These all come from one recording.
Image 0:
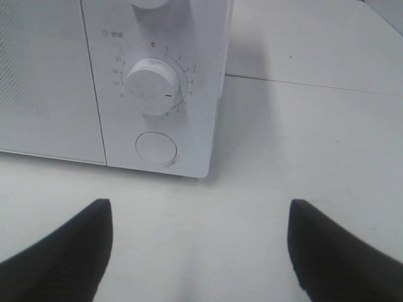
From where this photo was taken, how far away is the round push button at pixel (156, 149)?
26.7 cm
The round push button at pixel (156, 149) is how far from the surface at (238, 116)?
16.8 cm
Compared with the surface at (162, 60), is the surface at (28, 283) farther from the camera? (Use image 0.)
No
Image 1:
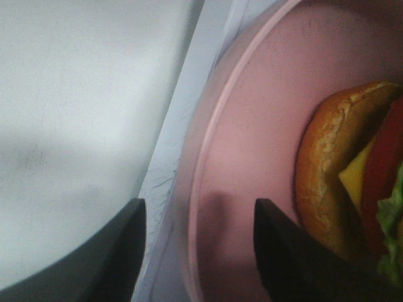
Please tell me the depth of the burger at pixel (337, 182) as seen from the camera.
17.5 cm
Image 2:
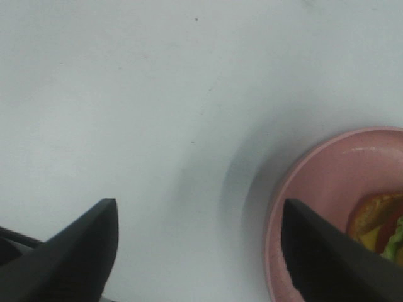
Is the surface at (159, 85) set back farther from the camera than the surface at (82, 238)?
Yes
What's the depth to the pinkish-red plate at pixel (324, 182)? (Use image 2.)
27.0 cm
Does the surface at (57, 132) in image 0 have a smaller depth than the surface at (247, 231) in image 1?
No
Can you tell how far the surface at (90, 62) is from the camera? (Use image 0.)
22.8 cm
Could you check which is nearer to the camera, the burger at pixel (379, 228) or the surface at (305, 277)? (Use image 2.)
The surface at (305, 277)
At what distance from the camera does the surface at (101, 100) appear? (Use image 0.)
24.5 cm
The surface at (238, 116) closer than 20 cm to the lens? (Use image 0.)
No
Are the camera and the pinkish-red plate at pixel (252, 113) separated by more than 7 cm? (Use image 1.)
Yes
